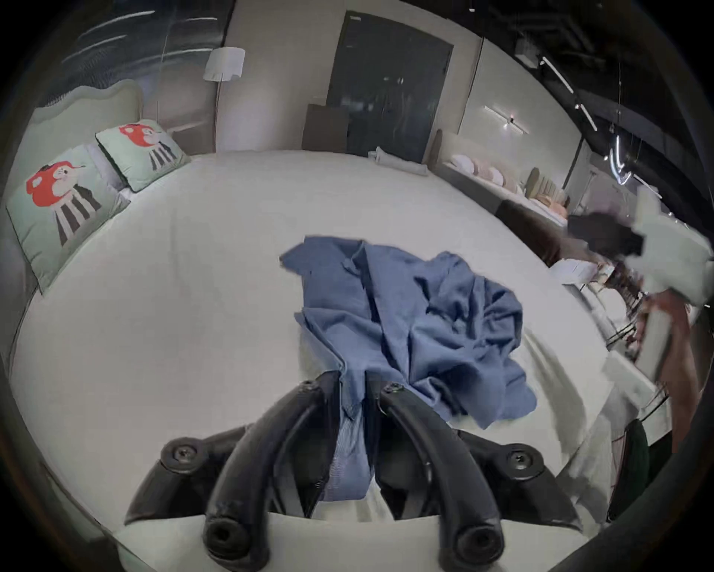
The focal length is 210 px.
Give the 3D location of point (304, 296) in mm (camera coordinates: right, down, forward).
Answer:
(-63, 13, 246)

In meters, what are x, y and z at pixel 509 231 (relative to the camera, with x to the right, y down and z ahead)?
(0.619, -0.222, 0.702)

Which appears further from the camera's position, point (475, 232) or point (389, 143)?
point (389, 143)

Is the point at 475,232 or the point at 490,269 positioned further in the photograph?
the point at 475,232

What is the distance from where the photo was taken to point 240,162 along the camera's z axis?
2.395 feet

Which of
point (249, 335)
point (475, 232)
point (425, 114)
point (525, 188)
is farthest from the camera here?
point (525, 188)

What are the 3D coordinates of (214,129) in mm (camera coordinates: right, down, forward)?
(-1661, -1812, 1621)

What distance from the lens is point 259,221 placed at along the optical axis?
37.4 cm

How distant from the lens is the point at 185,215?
0.357m

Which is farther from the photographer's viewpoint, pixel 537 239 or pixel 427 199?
pixel 537 239

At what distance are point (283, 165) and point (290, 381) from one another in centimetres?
82.3

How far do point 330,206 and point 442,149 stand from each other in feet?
9.053

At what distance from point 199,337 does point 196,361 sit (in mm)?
29

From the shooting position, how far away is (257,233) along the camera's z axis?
344 millimetres

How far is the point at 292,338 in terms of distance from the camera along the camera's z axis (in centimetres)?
21.1

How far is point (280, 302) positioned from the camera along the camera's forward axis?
244 mm

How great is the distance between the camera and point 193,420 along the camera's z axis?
0.123 m

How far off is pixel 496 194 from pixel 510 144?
2.153 metres

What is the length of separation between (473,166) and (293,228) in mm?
2842

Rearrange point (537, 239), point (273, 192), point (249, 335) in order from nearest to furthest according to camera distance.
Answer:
point (249, 335), point (273, 192), point (537, 239)

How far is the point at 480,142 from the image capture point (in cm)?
242.5

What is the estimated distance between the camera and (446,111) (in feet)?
6.928

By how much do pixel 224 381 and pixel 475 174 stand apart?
305.0cm
